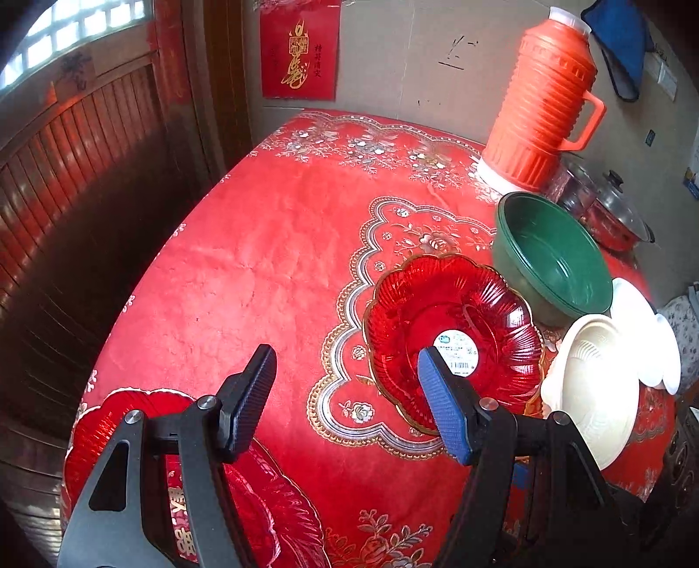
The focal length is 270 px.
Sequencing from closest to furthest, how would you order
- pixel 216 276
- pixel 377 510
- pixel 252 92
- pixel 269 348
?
pixel 269 348
pixel 377 510
pixel 216 276
pixel 252 92

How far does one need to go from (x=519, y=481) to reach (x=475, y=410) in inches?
5.26

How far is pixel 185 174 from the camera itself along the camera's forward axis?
49.1 cm

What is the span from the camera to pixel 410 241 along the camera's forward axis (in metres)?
0.279

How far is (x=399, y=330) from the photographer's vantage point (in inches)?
8.58

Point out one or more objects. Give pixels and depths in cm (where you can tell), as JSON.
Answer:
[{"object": "glass-lidded pot", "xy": [612, 210]}, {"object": "white label", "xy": [455, 332], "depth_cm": 21.9}, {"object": "orange thermos", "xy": [542, 101], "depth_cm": 22.5}, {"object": "green bowl", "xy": [555, 258], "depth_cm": 28.8}, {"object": "cream plastic bowl", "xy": [594, 393]}, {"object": "red floral tablecloth", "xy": [280, 262], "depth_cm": 25.2}]

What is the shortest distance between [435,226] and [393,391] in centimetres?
20.6

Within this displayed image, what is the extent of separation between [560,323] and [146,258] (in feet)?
2.246

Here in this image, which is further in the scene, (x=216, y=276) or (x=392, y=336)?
(x=216, y=276)

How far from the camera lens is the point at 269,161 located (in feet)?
1.175

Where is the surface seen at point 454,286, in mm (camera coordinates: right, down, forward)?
(100, 1, 235)

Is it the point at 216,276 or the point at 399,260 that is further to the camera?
the point at 399,260

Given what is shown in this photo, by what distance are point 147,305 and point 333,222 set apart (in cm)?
21.6

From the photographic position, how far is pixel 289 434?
0.167 metres

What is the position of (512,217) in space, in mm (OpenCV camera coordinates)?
(201, -83, 274)

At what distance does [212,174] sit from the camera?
582 millimetres

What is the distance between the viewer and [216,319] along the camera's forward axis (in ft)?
0.700

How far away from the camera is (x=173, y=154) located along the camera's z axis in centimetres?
42.8
